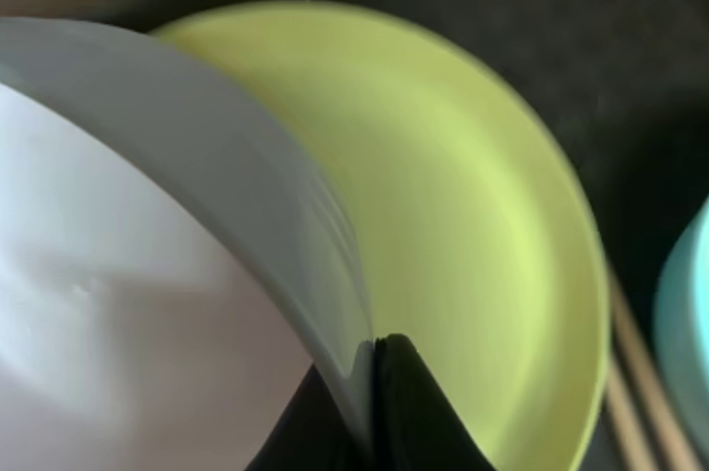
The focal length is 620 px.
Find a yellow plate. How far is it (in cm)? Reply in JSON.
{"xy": [434, 147], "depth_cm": 20.9}
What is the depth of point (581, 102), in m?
0.224
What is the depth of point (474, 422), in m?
0.178
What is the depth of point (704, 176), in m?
0.215
